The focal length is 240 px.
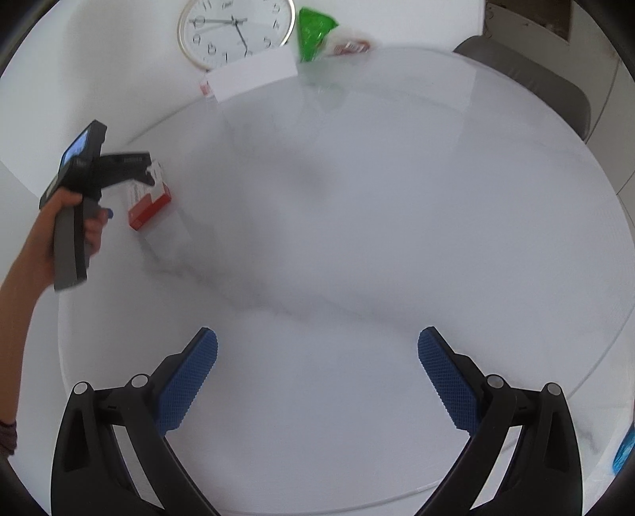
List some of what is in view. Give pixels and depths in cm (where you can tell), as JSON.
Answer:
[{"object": "grey chair", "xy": [535, 87]}, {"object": "round wall clock", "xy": [235, 29]}, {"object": "green wrapper", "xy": [313, 31]}, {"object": "white box", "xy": [254, 75], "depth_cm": 39.9}, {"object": "red-and-white packet", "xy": [351, 45]}]

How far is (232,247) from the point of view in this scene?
0.260 meters

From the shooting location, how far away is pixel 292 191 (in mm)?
277

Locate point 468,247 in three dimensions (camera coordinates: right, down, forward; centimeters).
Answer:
(15.3, -1.3, 21.4)

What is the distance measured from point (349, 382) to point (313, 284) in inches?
3.69

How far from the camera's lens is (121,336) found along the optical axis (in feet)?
0.785

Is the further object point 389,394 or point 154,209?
point 154,209

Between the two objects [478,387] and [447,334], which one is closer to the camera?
[478,387]

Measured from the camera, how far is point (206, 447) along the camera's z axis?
17.4 cm

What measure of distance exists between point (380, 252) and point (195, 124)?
0.451m

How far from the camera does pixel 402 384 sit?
178mm

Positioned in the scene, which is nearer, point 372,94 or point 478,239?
point 478,239

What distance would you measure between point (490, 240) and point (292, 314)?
0.217m

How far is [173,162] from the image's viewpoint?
361mm

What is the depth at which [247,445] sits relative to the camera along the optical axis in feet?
0.567

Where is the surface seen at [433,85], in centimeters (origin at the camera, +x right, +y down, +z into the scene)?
(22.5, -33.9, 34.3)

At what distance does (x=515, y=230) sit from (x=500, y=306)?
0.317 ft

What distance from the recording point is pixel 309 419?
0.178m
